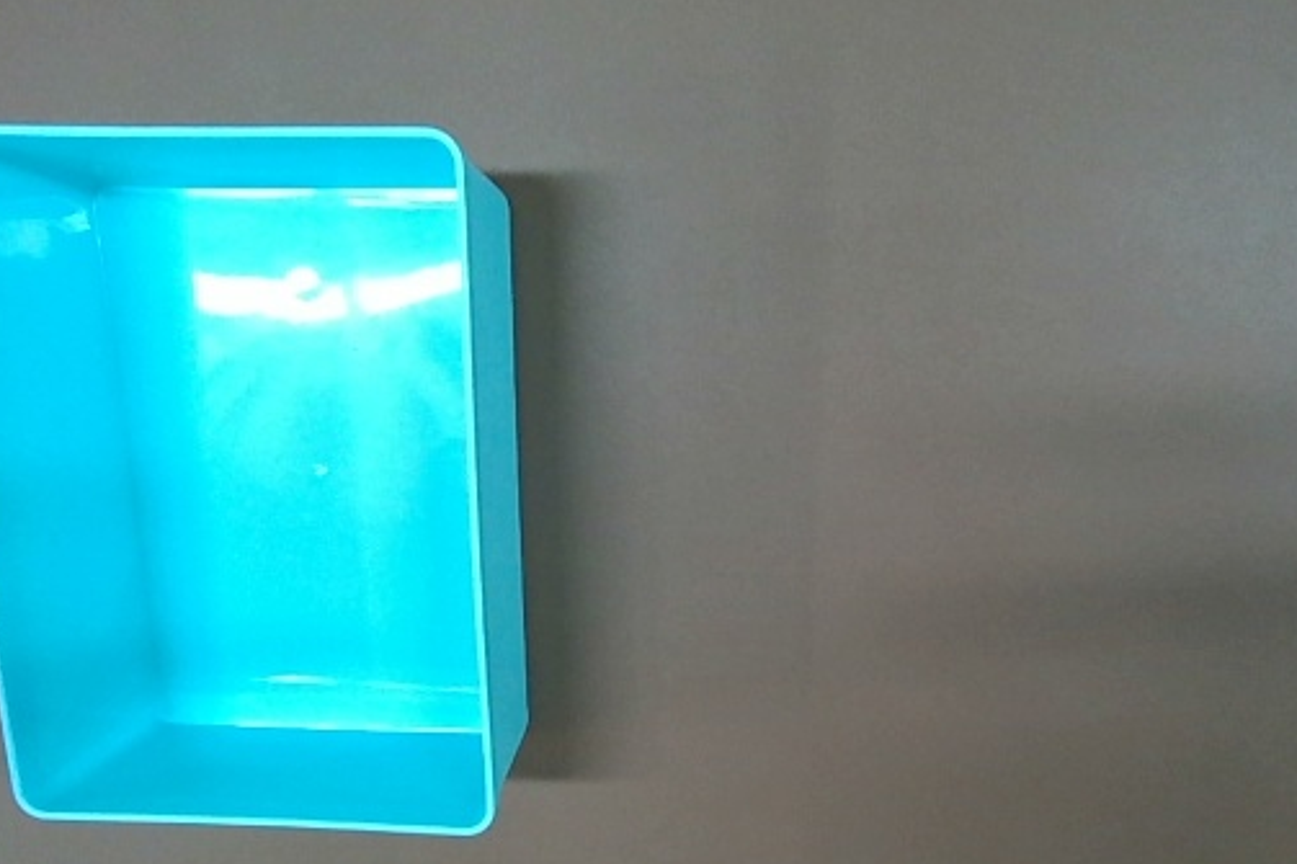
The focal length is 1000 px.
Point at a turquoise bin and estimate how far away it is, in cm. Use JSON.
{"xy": [225, 349], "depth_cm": 53.7}
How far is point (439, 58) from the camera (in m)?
0.50
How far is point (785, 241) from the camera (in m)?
0.51
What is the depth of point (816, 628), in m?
0.56
